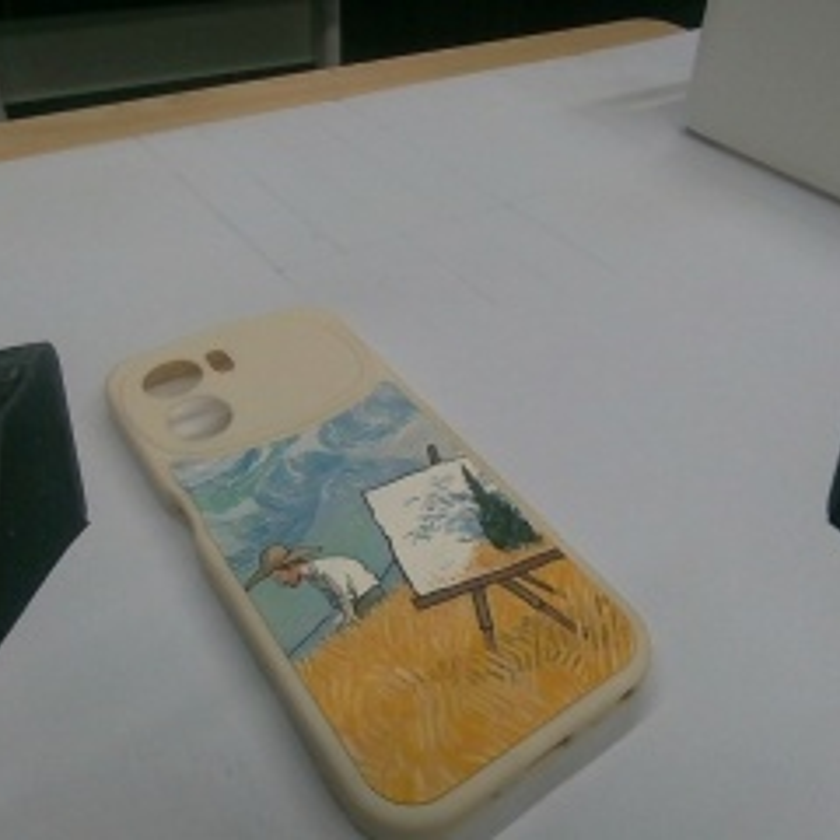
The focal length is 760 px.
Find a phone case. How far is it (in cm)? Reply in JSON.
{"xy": [449, 645], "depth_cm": 21.9}
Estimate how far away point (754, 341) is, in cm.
36.1
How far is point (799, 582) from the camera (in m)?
0.262
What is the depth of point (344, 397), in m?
0.296
